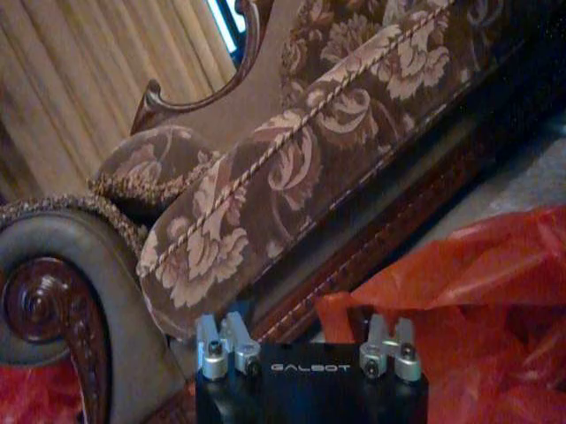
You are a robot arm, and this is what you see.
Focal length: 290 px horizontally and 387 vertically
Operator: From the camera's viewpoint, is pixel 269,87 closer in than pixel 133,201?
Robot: No.
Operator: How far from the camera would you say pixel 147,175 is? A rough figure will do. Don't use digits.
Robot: Seventy-one centimetres.
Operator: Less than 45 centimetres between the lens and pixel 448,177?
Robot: No.
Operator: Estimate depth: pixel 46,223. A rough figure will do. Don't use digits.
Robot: Sixty-one centimetres.
